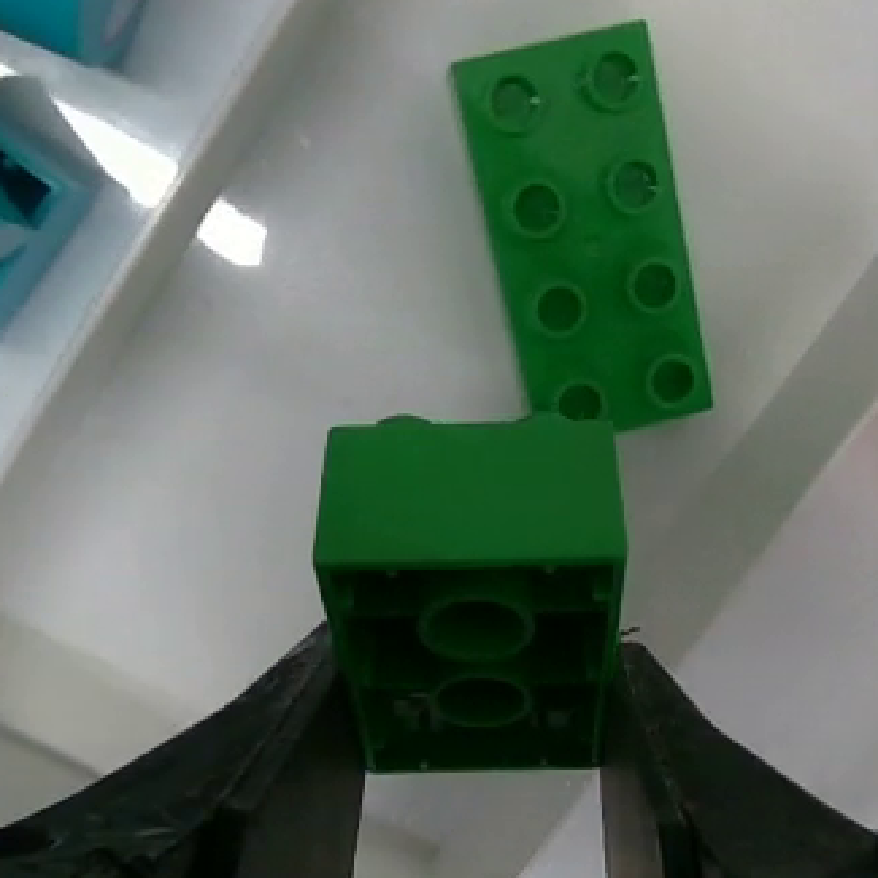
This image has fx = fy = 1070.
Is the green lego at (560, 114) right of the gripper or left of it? right
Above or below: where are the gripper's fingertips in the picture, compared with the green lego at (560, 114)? below
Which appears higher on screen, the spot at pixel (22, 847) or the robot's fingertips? the robot's fingertips
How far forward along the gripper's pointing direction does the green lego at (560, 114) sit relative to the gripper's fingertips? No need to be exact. 7 centimeters
